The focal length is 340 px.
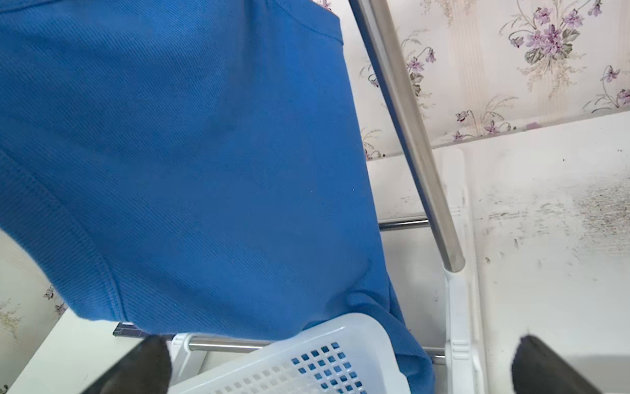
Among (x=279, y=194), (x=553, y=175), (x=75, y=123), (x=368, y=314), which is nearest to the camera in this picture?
(x=75, y=123)

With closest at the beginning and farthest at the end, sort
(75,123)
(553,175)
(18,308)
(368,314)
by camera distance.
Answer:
(75,123)
(368,314)
(553,175)
(18,308)

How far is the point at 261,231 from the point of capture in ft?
0.934

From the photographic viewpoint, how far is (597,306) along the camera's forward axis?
33.8 centimetres

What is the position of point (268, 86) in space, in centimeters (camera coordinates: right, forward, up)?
(-3.6, 26.9, 8.2)

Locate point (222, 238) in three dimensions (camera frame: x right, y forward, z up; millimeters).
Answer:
(-67, 263, -27)

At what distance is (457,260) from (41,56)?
361 millimetres

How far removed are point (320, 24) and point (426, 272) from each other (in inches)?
12.37

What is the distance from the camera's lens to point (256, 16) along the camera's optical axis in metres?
0.249

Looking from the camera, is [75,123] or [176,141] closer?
[75,123]

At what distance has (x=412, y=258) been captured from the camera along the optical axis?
466 mm

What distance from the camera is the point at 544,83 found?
0.500m

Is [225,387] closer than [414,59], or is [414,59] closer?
[225,387]

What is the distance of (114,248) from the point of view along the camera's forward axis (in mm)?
228

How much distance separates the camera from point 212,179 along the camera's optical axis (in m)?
0.254

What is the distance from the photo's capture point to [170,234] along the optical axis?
0.794 feet

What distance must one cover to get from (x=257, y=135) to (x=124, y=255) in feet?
0.381

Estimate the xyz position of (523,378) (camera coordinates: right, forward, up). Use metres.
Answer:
(0.057, 0.096, -0.046)

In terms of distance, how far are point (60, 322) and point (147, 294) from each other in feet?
2.123

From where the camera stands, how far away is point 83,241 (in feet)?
0.712

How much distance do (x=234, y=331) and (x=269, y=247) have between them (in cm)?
6.9

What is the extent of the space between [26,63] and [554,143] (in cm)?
58.2

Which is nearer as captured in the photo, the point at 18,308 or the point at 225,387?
the point at 225,387
